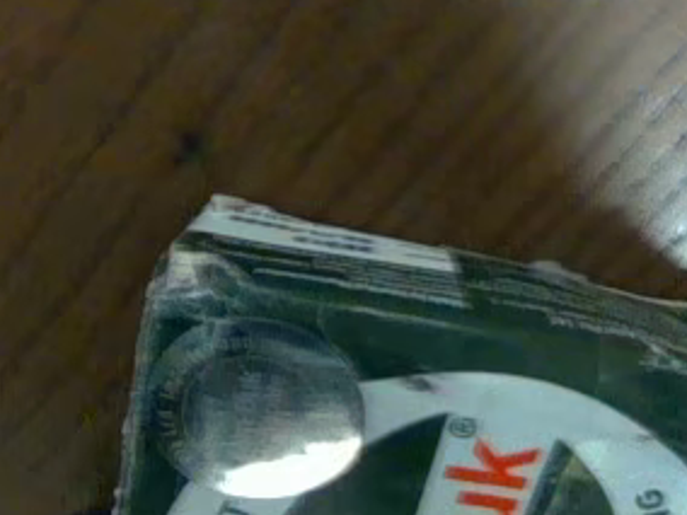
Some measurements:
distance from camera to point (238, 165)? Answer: Depth: 85 millimeters.
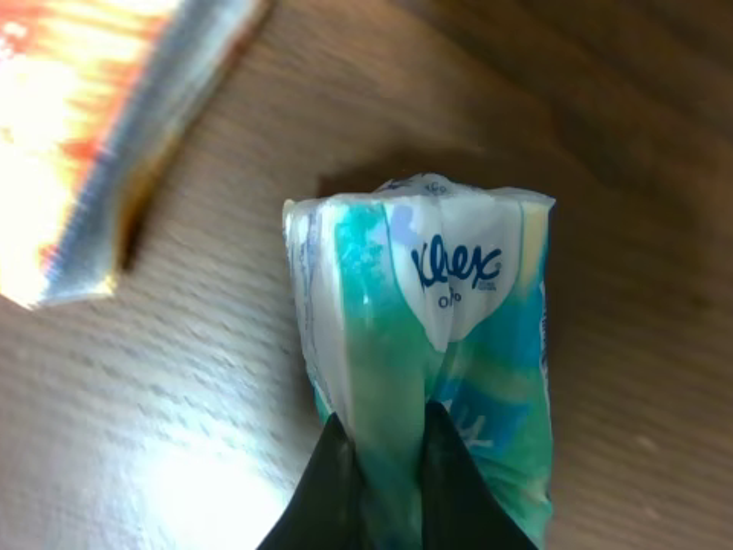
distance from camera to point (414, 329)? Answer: Depth: 81 millimeters.
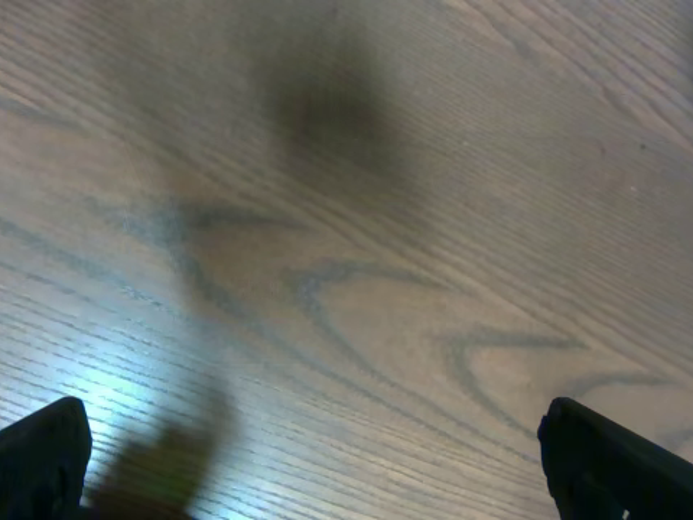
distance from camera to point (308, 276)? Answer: Depth: 287 millimeters.
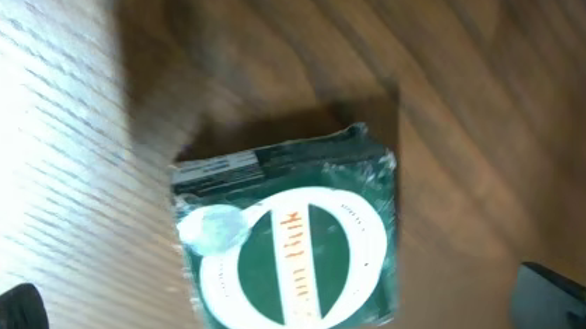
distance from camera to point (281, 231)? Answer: Depth: 127 millimeters.
